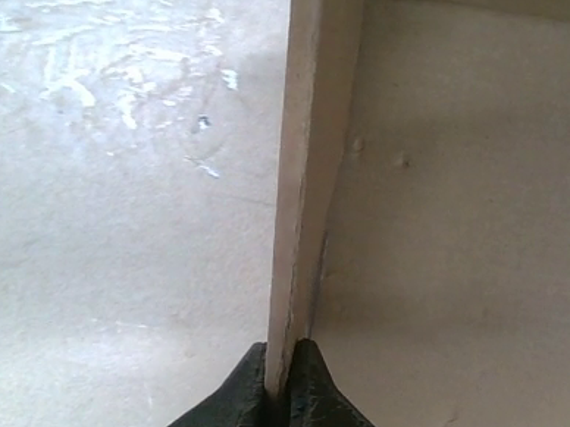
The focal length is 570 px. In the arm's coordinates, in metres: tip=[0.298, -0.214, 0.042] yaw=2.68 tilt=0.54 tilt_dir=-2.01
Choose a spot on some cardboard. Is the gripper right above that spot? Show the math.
Cardboard: pixel (529, 217)
Where the gripper would land: (289, 320)
Offset right in the image ~ 0.067 m
Offset up in the image ~ 0.033 m
Image right, in the arm's axes = (cos(yaw), sin(yaw)) = (cos(2.68), sin(2.68)) = (-0.895, 0.445)
Image up, in the arm's axes = (-sin(yaw), cos(yaw)) = (-0.445, -0.895)
Move = offset right * image right + offset up * image up = 0.067 * (-0.895, 0.445) + 0.033 * (-0.445, -0.895) = (-0.075, 0.000) m
New position = tip + move = (0.298, -0.214) + (-0.075, 0.000) = (0.223, -0.214) m
Length of the move = sqrt((-0.075)**2 + 0.000**2) = 0.075 m
Lined up (within 0.02 m)? 0.075 >= 0.02, so no
